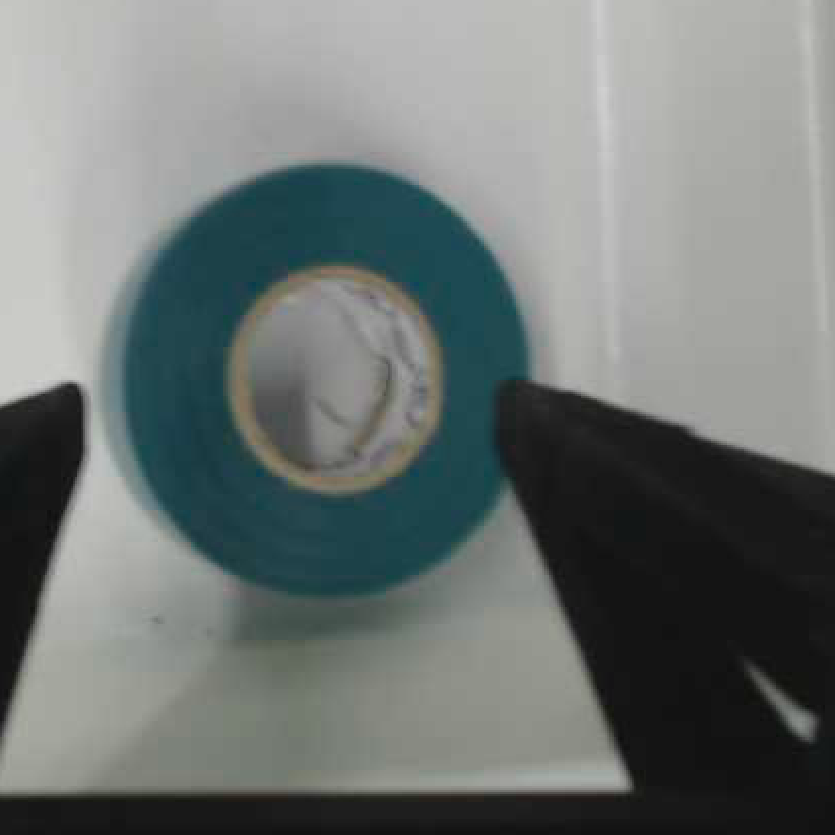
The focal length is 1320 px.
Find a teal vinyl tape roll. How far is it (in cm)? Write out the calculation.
Pixel: (358, 529)
Opposite edges: (273, 588), (365, 170)
Apparent size = √((365 − 273)² + (588 − 170)²) = 428 px
Real size ≈ 7.1 cm
Distance from the camera = focal length × real size / apparent size = 1320 × 7.1 / 428 = 21.9 cm
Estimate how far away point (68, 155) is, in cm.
22.7
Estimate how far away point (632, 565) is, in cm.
12.4
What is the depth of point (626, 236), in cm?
25.6
